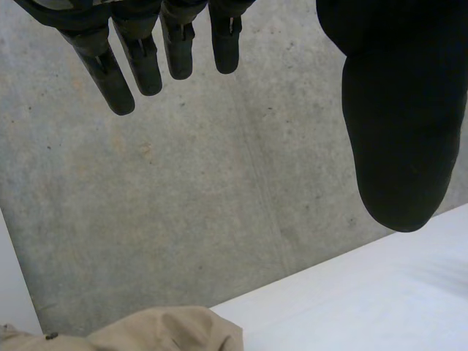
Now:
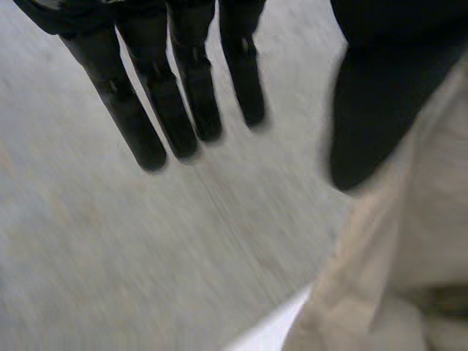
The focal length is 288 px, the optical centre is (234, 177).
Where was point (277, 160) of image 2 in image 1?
[320, 143]
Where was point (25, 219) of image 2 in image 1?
[89, 143]
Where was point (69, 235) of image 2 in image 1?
[123, 166]
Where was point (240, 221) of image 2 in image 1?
[274, 190]
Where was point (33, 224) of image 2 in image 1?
[94, 149]
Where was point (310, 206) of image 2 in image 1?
[339, 192]
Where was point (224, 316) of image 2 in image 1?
[241, 269]
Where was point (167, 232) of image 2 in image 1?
[208, 185]
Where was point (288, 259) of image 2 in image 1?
[307, 235]
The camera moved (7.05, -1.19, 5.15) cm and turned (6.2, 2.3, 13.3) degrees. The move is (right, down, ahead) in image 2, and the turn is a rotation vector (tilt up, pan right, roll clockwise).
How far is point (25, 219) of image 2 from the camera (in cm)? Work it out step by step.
In image 1: (89, 143)
Lens distortion: small
With the camera's turn undone = (89, 143) rotated by (-6.2, -2.3, -13.3) degrees = (74, 210)
Disparity in x = 74 − 25 = 49 px
Pixels from centre = 74 − 234 = -160 px
Depth = (focal length × move right − pixels from centre × move ahead) ÷ disparity = (288 × 7.05 − (-160) × 5.15) ÷ 49 = (2030.4 − (-824)) ÷ 49 = 2854.4 ÷ 49 = 58.3 cm
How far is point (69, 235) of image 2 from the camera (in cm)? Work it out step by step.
In image 1: (123, 166)
Lens distortion: small
With the camera's turn undone = (123, 166) rotated by (-6.2, -2.3, -13.3) degrees = (113, 225)
Disparity in x = 113 − 69 = 44 px
Pixels from centre = 113 − 234 = -121 px
Depth = (focal length × move right − pixels from centre × move ahead) ÷ disparity = (288 × 7.05 − (-121) × 5.15) ÷ 44 = (2030.4 − (-623.15)) ÷ 44 = 2653.55 ÷ 44 = 60.3 cm
